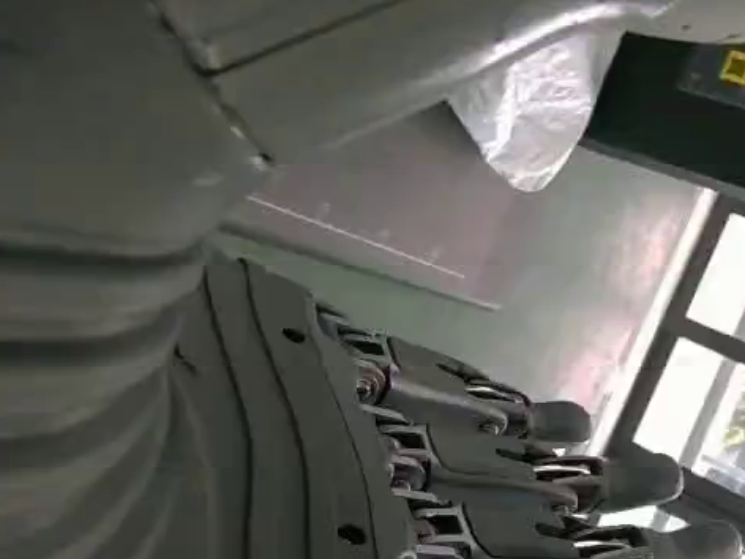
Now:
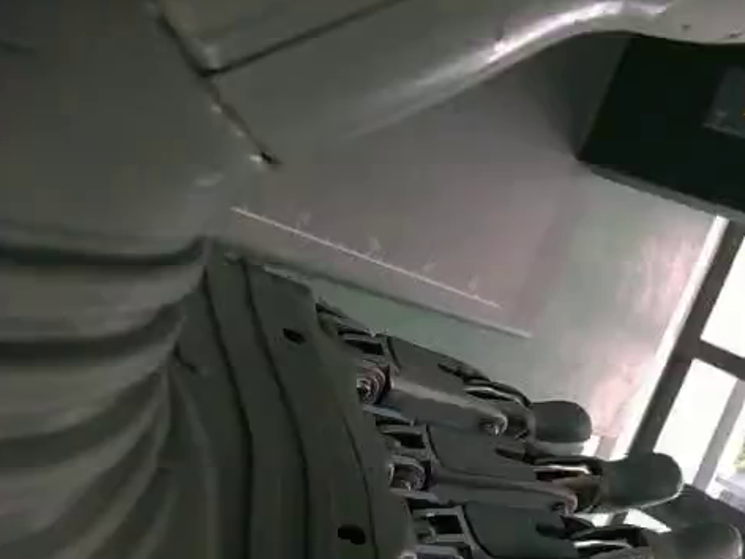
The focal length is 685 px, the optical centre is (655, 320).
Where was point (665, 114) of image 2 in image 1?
[638, 78]
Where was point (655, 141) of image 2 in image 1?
[628, 106]
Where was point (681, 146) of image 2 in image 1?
[654, 111]
